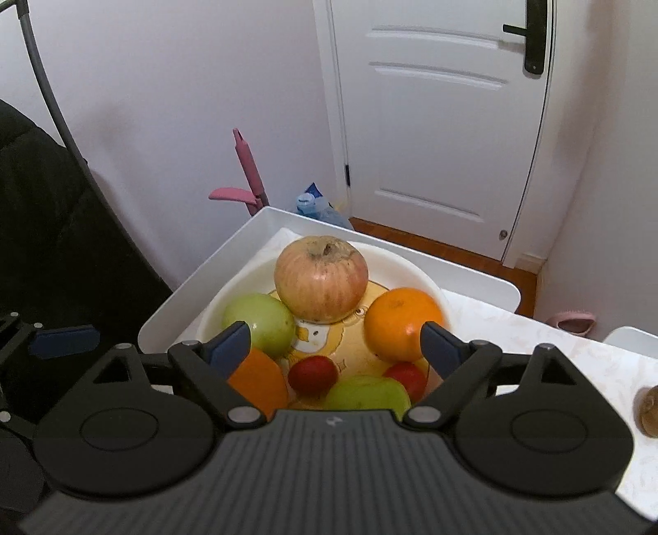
What depth would a depth sensor at the camera report for pixel (x=484, y=239)? Roughly is fine. Tell me briefly.
Relative to the camera, pixel (x=484, y=239) sits at a depth of 120 cm.
What's the range from the camera to pixel (x=241, y=187)? Roughly is fine. Tell me briefly.
Relative to the camera, pixel (x=241, y=187) sits at a depth of 91 cm.
Which one's nearer, pixel (x=471, y=319) or pixel (x=415, y=356)? Tell me briefly.
Between pixel (x=471, y=319) and pixel (x=415, y=356), the one closer to the camera is pixel (x=415, y=356).
From this vantage point, how far off is the white bowl located at (x=427, y=283)? Roughly is fine. Tell me briefly.
The camera is separated from the white bowl located at (x=427, y=283) by 24 cm.
How far does pixel (x=162, y=324) lie from the point of view of this shot? Roughly is fine. Tell me briefly.
The distance between the lens and pixel (x=162, y=324) is 24 cm.
What distance is pixel (x=314, y=363) from the camera at? Roughly is fine. Tell me briefly.
The camera is separated from pixel (x=314, y=363) by 20 cm.
From this vantage point, how far off is pixel (x=226, y=27)? Roughly is fine. Tell me briefly.
Looking through the camera, pixel (x=226, y=27) is about 62 cm away.
